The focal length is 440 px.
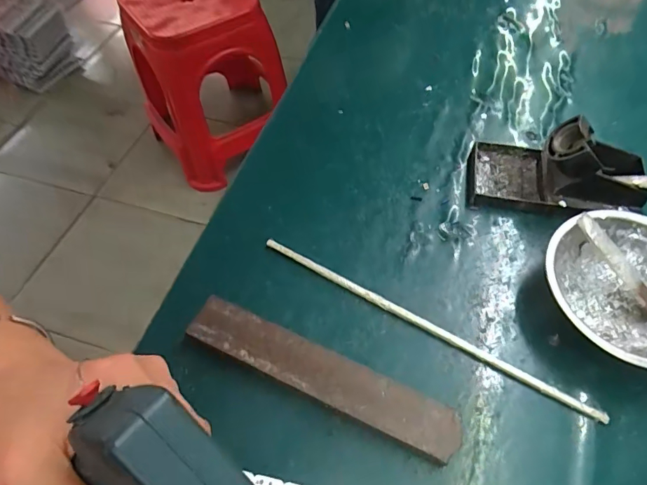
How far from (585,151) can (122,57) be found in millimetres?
1674

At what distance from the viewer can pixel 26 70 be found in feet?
4.62

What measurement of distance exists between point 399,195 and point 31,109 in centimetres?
150.5

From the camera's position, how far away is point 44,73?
1401 mm

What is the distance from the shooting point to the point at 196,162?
4.031ft

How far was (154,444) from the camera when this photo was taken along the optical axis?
0.16 meters

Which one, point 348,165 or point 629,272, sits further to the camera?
point 348,165

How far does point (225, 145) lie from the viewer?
116.3cm

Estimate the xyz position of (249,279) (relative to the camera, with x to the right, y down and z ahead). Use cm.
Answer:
(-6.0, 3.1, 36.5)

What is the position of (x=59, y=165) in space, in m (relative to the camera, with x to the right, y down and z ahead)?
(-0.807, -0.237, 1.421)

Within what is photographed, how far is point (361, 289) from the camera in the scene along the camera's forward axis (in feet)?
1.14

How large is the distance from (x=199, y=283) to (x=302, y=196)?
12.2 cm

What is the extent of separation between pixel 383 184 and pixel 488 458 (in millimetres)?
240

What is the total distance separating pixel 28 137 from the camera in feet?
4.82

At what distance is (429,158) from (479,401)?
9.31 inches

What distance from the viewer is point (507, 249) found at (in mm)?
369

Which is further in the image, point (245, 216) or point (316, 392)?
point (245, 216)

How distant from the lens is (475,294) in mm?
350

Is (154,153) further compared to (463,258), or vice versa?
(154,153)

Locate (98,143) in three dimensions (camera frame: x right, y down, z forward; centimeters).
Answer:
(-67.6, -30.0, 139.1)

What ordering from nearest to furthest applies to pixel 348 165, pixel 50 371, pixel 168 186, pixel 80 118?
pixel 50 371 → pixel 348 165 → pixel 168 186 → pixel 80 118

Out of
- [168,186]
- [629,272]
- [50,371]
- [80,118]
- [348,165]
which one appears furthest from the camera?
[80,118]

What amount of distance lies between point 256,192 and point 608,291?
0.31 meters
